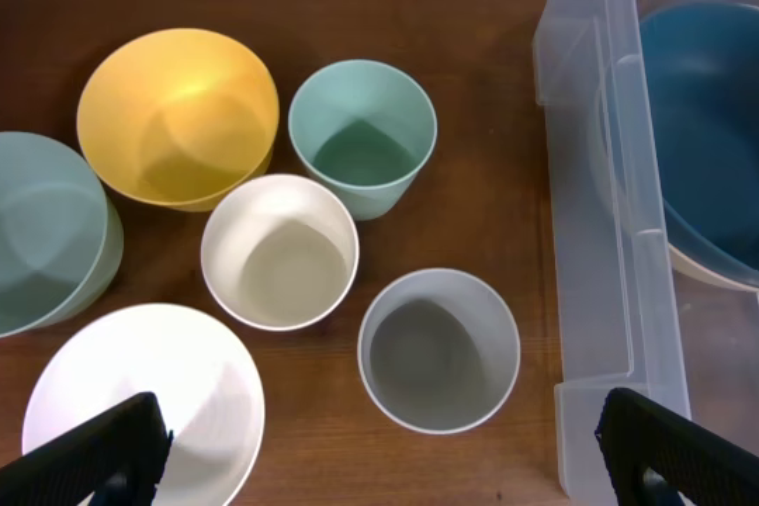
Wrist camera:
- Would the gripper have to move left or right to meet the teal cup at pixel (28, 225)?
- Left.
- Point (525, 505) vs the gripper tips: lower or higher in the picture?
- Lower.
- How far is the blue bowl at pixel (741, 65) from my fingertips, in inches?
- 15.2 in.
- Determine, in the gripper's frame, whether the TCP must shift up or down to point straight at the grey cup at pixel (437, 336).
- Down.
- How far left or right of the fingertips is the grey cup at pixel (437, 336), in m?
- Right by 0.032 m.
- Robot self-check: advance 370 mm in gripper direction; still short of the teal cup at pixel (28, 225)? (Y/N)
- N.
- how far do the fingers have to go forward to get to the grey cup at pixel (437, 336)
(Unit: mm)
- 169 mm.
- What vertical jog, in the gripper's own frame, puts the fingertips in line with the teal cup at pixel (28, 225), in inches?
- Down by 1.6 in.
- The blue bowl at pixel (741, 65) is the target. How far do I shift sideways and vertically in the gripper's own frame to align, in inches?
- Right by 10.1 in / up by 2.0 in.
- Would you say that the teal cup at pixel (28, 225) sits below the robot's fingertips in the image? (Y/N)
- N.
